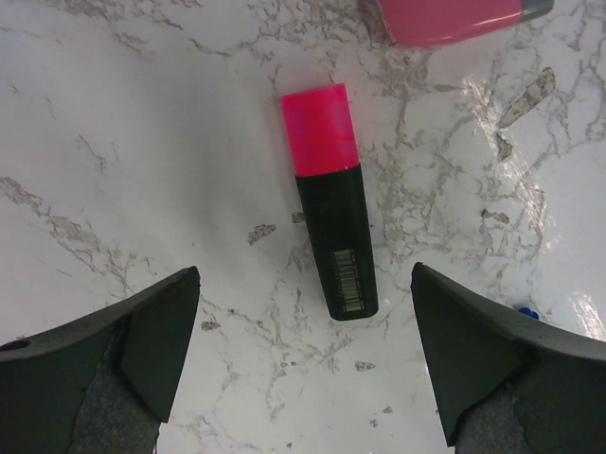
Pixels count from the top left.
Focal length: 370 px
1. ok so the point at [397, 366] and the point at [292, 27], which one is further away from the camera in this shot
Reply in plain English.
The point at [397, 366] is farther.
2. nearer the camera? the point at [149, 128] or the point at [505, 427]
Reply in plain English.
The closer one is the point at [505, 427].
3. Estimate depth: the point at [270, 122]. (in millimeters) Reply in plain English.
Estimated at 160 mm.
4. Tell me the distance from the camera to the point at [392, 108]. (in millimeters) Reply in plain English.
Maybe 154 mm.
